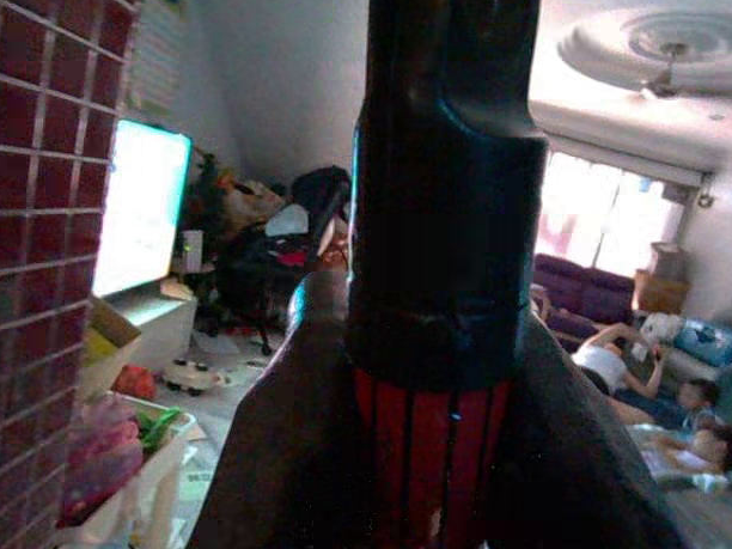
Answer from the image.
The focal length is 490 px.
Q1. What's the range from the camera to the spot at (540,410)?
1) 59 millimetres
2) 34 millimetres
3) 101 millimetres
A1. 1

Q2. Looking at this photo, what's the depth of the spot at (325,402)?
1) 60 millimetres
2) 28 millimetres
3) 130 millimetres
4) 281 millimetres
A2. 1

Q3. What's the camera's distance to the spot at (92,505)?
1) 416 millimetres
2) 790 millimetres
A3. 2

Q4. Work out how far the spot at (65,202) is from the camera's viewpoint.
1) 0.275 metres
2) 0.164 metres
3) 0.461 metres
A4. 3

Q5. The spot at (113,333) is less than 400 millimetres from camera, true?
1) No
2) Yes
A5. 1

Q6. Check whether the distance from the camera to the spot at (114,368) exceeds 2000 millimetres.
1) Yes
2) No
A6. 2

